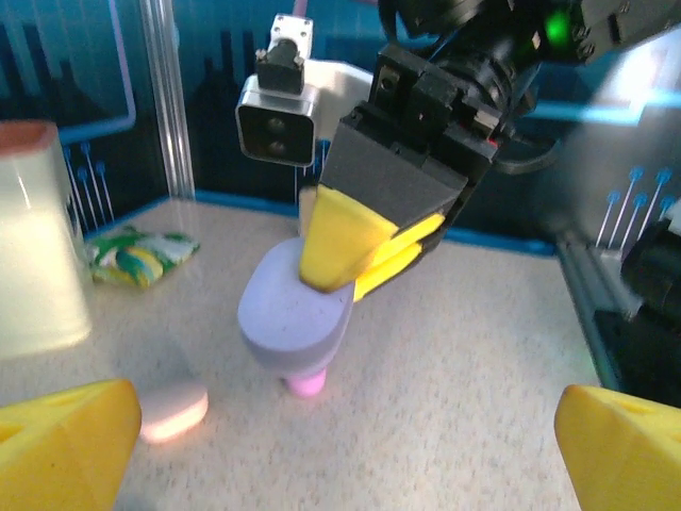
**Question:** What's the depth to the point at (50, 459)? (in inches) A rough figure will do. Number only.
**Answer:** 3

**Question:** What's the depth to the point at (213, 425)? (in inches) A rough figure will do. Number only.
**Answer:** 14

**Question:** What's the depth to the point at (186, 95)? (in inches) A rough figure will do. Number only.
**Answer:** 31

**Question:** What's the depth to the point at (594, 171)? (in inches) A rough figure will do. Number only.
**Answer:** 25

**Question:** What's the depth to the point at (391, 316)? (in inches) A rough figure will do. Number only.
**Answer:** 19

